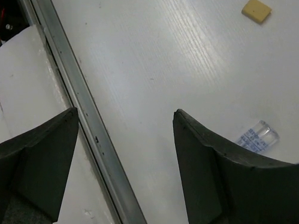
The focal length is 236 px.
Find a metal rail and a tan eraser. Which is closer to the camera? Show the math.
Metal rail: pixel (72, 88), depth ≈ 44.1 cm
Tan eraser: pixel (256, 9), depth ≈ 32.7 cm
Depths: 32.7 < 44.1
Closer: tan eraser
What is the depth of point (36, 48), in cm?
45.3
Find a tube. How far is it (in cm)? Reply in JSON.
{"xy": [258, 135], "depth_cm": 30.3}
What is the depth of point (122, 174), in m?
0.396
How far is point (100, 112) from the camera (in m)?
0.407
